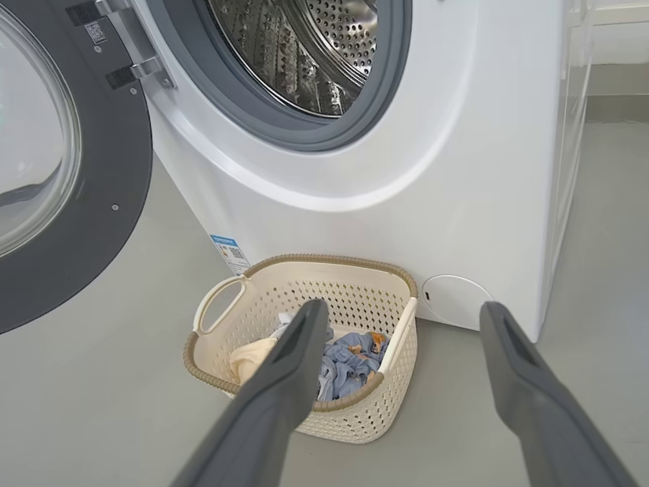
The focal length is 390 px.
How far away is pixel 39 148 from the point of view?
464 mm

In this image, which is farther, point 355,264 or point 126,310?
point 126,310

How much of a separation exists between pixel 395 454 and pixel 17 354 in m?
0.78

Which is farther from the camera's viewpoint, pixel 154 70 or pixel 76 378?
pixel 76 378

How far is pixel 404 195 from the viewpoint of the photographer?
1.393ft

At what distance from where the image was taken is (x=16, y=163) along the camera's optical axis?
1.510 feet

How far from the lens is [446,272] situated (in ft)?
1.53

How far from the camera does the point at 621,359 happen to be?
426 mm

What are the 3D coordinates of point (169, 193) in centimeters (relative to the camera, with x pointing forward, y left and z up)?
(122.6, 44.8, 14.6)

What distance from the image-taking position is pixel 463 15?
11.30 inches

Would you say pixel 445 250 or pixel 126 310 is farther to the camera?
pixel 126 310

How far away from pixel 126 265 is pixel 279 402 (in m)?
1.00

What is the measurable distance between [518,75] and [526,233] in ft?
0.51

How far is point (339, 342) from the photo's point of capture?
544mm

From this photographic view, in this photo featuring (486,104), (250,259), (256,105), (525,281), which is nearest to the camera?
(486,104)

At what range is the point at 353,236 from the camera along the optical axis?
524 mm

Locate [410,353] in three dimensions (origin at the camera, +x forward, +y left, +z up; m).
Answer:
(0.449, -0.100, -0.129)

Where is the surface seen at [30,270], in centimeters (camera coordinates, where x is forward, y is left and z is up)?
(48.1, 32.5, -3.0)

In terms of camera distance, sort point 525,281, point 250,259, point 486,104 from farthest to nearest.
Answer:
point 250,259 → point 525,281 → point 486,104

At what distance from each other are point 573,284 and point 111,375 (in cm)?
75.8

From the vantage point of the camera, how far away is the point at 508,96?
0.954 feet

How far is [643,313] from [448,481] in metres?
0.34

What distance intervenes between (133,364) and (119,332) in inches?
4.18
